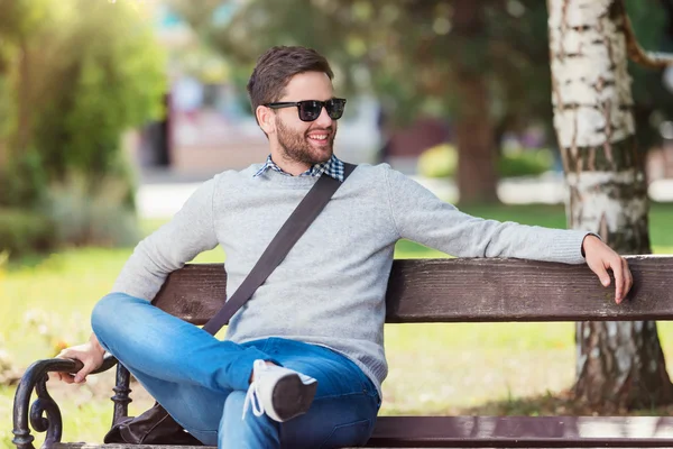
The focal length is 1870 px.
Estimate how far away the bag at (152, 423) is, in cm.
548.7
